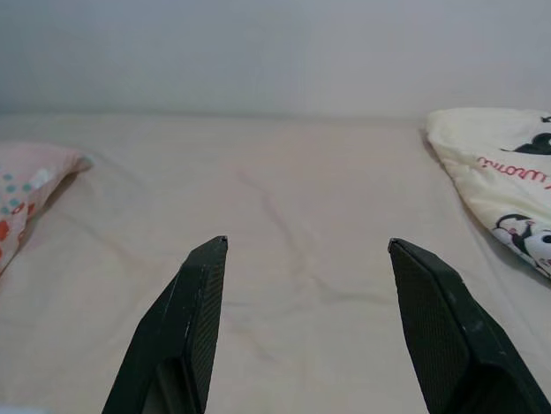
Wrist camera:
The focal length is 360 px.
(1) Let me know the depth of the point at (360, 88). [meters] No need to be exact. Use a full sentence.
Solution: Relative to the camera, the point at (360, 88) sits at a depth of 0.85 meters.
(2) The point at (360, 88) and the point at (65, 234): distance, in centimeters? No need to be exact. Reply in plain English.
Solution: Straight-line distance, the point at (360, 88) to the point at (65, 234): 69 centimeters.
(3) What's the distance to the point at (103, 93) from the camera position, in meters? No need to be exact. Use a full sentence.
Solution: Relative to the camera, the point at (103, 93) sits at a depth of 0.91 meters.
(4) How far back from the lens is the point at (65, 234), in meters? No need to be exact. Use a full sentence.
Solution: Seen from the camera, the point at (65, 234) lies at a depth of 0.60 meters.
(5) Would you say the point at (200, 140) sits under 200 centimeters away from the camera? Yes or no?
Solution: Yes
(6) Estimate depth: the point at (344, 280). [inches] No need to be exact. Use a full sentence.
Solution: The camera sees the point at (344, 280) at a depth of 20 inches.
